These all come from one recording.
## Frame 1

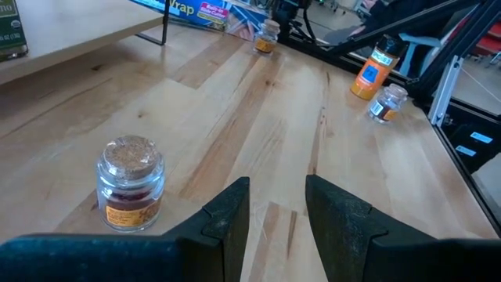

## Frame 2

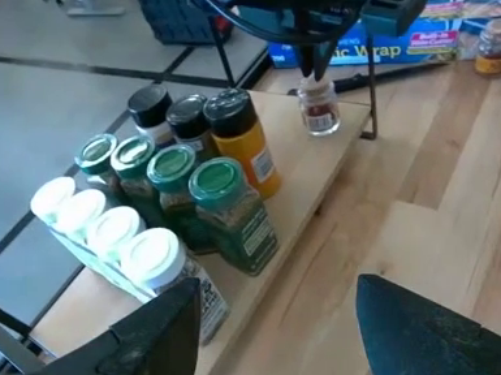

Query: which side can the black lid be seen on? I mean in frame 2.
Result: Left
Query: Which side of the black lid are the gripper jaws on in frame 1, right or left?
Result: Left
